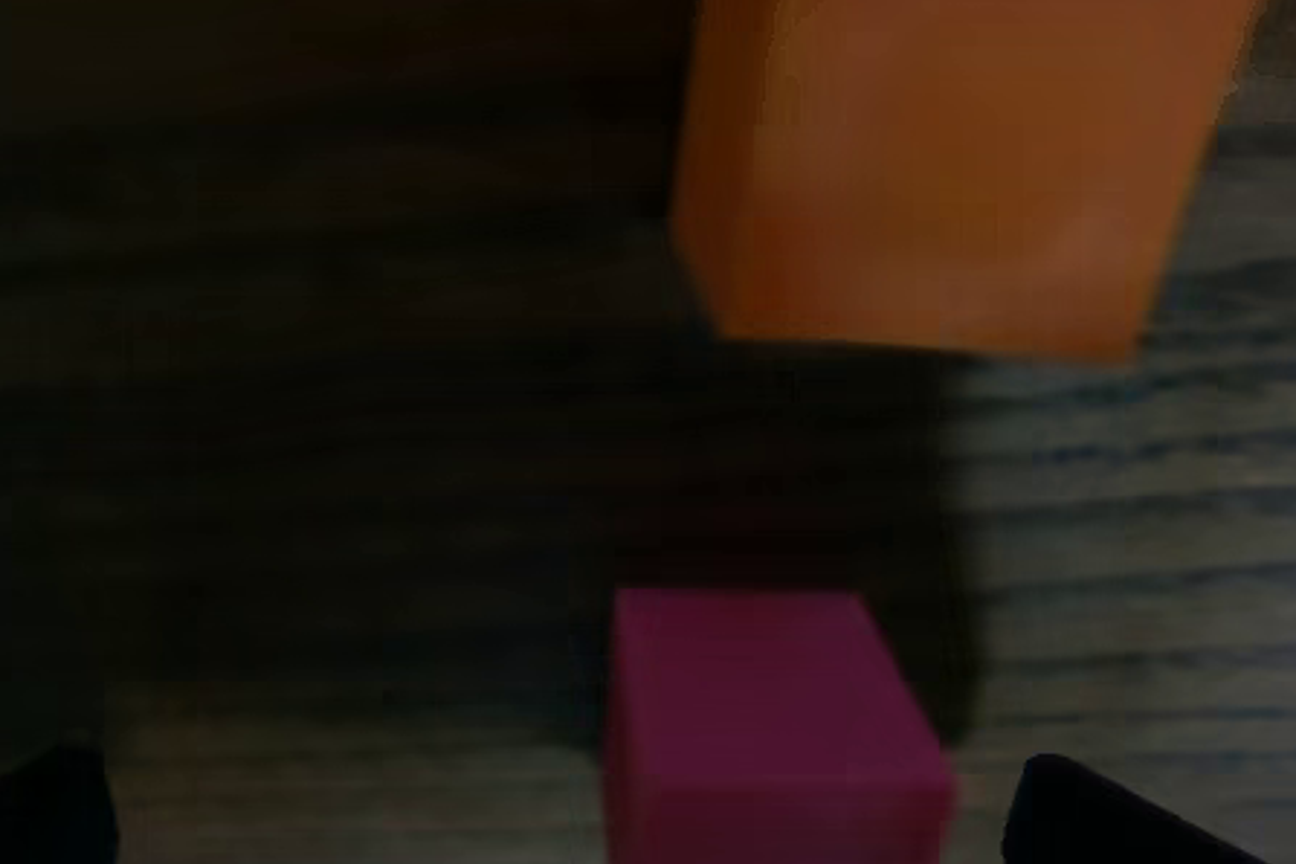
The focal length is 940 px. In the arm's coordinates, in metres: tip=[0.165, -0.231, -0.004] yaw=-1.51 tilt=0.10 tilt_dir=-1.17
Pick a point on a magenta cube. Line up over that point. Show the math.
Magenta cube: at (769, 781)
Going straight down, the gripper lands at: (547, 739)
Gap right in the picture ≈ 0.016 m
Gap up in the picture ≈ 0.019 m (measured in the arm's xy plane; from this camera angle, the point appears below the landing spot)
Picture right, in the arm's axes = (cos(yaw), sin(yaw)) = (cos(-1.51), sin(-1.51)) = (0.061, -0.998)
Picture up, in the arm's axes = (-sin(yaw), cos(yaw)) = (0.998, 0.061)
Move = gap right × picture right + gap up × picture up = 0.016 × (0.061, -0.998) + 0.019 × (0.998, 0.061) = (0.020, -0.015) m
Goal = tip + move = (0.165, -0.231) + (0.020, -0.015) = (0.185, -0.246) m
Length of the move = √(0.020² + (-0.015)²) = 0.025 m
Lined up already (within 0.02 m)? 0.025 ≥ 0.02, so no
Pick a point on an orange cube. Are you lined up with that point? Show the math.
Orange cube: at (961, 129)
Going straight down, the gripper lands at: (547, 739)
Gap right in the picture ≈ 0.023 m
Gap up in the picture ≈ 0.068 m
Picture right, in the arm's axes = (cos(yaw), sin(yaw)) = (cos(-1.51), sin(-1.51)) = (0.061, -0.998)
Picture up, in the arm's axes = (-sin(yaw), cos(yaw)) = (0.998, 0.061)
Move = gap right × picture right + gap up × picture up = 0.023 × (0.061, -0.998) + 0.068 × (0.998, 0.061) = (0.069, -0.019) m
Goal = tip + move = (0.165, -0.231) + (0.069, -0.019) = (0.234, -0.250) m
Length of the move = √(0.069² + (-0.019)²) = 0.072 m
Lined up (within 0.02 m)? 0.072 ≥ 0.02, so no
